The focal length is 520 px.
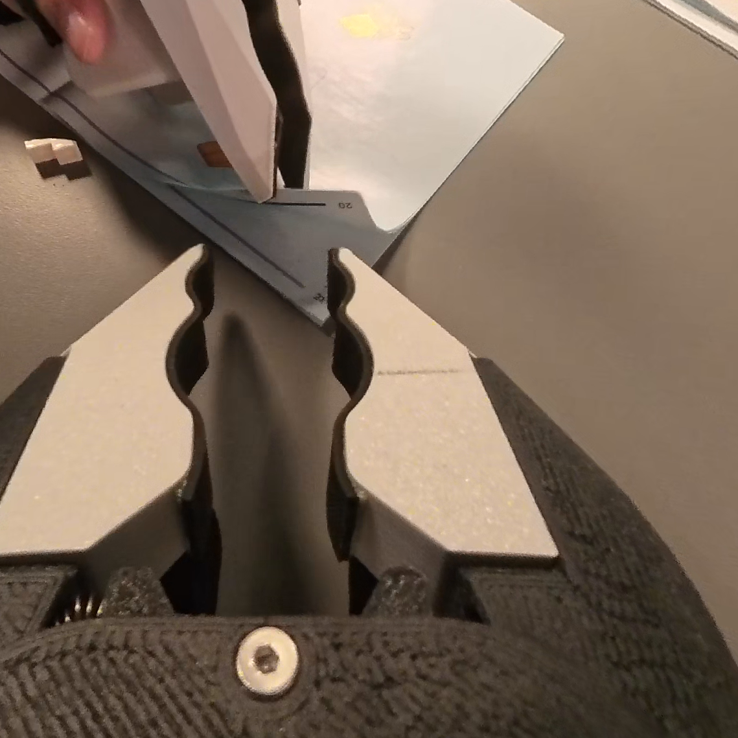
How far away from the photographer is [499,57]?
21.2 centimetres

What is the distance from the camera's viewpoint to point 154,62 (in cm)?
12.3

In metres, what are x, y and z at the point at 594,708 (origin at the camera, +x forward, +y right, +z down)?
(0.056, 0.019, 0.029)

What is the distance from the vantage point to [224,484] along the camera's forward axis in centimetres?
14.5

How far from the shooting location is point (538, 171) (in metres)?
0.201

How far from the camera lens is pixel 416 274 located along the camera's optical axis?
0.582ft

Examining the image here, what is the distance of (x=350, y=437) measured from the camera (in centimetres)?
8.1

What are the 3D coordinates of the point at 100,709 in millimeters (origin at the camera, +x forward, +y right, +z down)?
(48, -25, 30)

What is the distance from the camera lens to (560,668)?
2.30 inches

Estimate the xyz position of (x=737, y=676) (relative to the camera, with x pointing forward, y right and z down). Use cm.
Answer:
(6.6, 3.5, 3.0)

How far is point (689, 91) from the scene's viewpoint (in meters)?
0.231

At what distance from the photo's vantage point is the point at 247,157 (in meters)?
0.131
